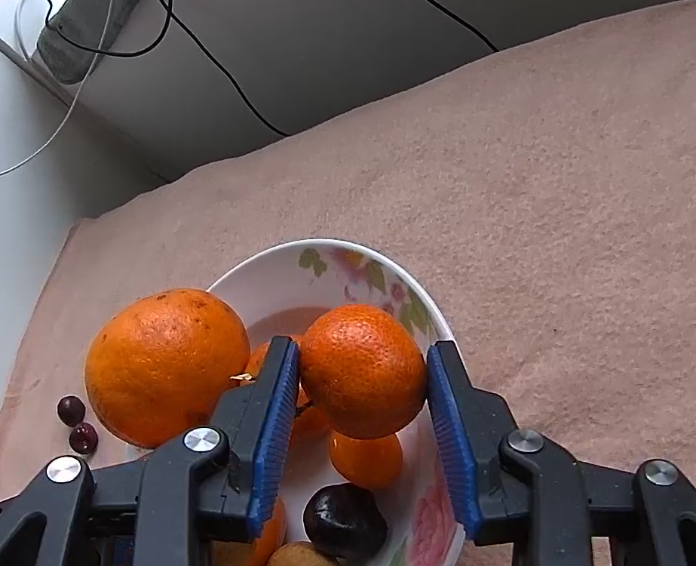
**Between pixel (x=348, y=418) and the pink-covered bench at (x=655, y=211), what's the distance? (Unit: inches) Return JSON.**
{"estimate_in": 4.9}

**Between the tangerine at (x=363, y=371) and the pink-covered bench at (x=655, y=211), which is at greater depth? Return JSON.**
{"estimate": "pink-covered bench"}

**How far off is pixel (x=393, y=523) from whoever took this picture? (Unit: inches) Return JSON.**
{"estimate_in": 5.3}

**What's the camera's distance to pixel (x=348, y=418)? (Unit: inches) Return JSON.**
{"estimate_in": 4.4}

**Find the real distance, not the image one, between pixel (x=393, y=523) and the tangerine at (x=363, y=371). (Unit: inches) Return JSON.**
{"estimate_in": 2.5}

**What's the camera's distance to pixel (x=613, y=161)? (Unit: inches) Return JSON.**
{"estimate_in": 6.1}

